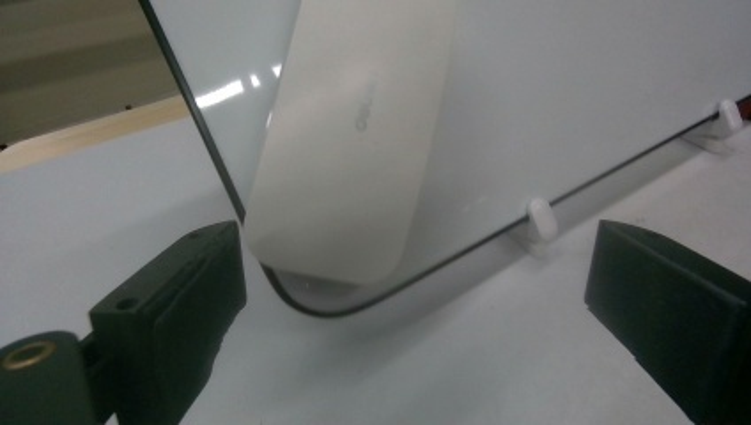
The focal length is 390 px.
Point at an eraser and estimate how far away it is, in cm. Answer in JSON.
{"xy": [355, 133], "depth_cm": 15.7}
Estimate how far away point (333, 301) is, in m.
0.169
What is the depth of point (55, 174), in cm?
30.7
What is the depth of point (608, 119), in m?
0.220
